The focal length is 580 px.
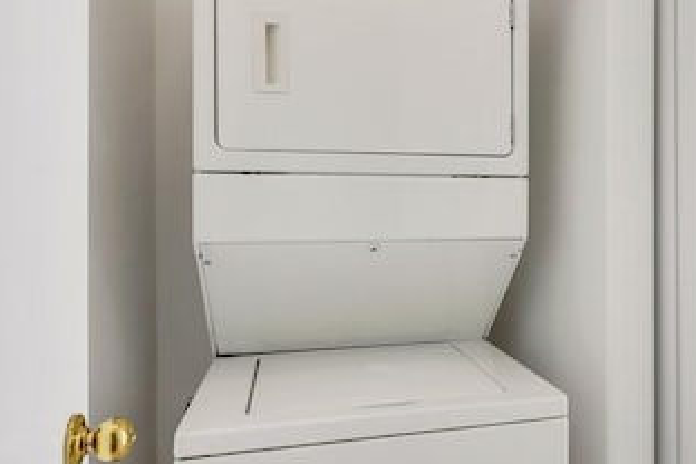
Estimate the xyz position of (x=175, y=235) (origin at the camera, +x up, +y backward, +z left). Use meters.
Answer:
(0.00, -2.13, 0.55)

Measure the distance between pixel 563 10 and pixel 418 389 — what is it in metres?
1.08

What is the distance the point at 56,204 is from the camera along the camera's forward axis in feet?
2.26

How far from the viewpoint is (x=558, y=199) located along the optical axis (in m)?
1.56

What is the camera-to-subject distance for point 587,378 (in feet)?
4.56

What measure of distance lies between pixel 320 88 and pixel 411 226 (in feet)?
1.23

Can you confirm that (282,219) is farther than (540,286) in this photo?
No

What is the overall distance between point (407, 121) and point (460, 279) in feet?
1.47

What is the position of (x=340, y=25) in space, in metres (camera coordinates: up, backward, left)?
(0.47, -1.32, 0.01)

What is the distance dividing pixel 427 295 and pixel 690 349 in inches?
26.0

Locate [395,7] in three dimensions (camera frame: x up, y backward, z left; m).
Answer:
(0.52, -1.34, -0.12)

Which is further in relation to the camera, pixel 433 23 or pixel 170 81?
pixel 170 81

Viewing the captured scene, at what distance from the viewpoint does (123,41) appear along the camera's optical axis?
5.48 ft

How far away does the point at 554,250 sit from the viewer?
1593 mm

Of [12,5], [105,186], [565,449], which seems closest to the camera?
[12,5]

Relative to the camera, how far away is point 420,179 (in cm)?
136

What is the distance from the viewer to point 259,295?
1.51m

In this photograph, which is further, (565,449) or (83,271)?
(565,449)

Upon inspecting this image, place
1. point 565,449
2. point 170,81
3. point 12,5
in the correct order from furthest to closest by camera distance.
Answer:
point 170,81 → point 565,449 → point 12,5

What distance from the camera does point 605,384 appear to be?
4.28ft

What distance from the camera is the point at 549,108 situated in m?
1.61

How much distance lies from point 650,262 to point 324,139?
2.71 ft

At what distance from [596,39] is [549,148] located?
37 cm
